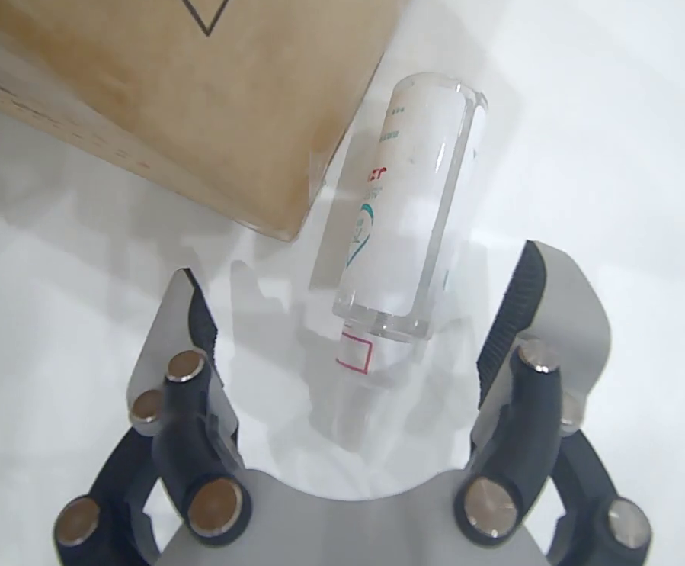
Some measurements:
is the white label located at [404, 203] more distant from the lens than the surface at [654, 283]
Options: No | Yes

No

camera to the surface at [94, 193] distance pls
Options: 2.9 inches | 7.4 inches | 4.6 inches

7.4 inches

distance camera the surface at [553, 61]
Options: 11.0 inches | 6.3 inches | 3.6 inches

6.3 inches

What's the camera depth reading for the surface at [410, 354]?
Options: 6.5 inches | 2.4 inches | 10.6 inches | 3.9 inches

6.5 inches

